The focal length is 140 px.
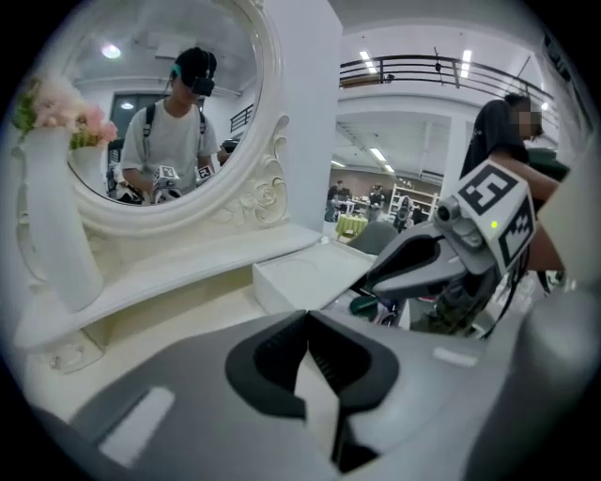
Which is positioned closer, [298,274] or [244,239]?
[298,274]

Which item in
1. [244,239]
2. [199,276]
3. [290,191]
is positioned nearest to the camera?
[199,276]

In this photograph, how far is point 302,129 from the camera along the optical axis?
1.441ft

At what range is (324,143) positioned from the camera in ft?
1.82

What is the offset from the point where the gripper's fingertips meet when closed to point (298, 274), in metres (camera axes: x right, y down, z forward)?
(-0.018, 0.008, 0.148)

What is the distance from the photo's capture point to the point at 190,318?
0.670 feet

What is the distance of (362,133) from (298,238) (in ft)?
13.95

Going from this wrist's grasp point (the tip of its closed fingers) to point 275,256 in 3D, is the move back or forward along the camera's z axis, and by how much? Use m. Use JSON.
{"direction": "forward", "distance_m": 0.186}

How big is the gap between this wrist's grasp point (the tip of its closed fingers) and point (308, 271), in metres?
0.16

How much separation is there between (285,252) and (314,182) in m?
0.40

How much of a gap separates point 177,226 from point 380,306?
16.95 inches

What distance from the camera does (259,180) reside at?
0.34 m

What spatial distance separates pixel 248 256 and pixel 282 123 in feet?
1.17

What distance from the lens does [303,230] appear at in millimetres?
446

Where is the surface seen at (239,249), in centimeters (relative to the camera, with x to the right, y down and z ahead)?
(-13.5, 1.7, 28.6)

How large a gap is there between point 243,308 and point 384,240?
108.9cm

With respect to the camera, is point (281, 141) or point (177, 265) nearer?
point (177, 265)

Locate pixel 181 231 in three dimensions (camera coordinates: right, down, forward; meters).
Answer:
(-0.249, -0.021, 0.237)

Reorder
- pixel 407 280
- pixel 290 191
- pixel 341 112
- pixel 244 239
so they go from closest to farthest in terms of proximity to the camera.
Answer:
pixel 407 280 < pixel 244 239 < pixel 290 191 < pixel 341 112

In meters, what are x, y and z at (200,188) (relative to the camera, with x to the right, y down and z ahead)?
(-0.216, -0.112, 0.248)

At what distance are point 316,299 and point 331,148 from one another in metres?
0.69

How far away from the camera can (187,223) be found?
238 mm

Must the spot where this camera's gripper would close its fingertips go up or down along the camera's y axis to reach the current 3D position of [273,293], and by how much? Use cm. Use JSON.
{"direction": "down", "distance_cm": 2.7}

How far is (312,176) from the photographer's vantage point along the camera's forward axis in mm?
559

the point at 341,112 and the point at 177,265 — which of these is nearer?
the point at 177,265

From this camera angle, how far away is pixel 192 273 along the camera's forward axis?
0.19 meters

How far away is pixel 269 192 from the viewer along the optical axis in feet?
1.18
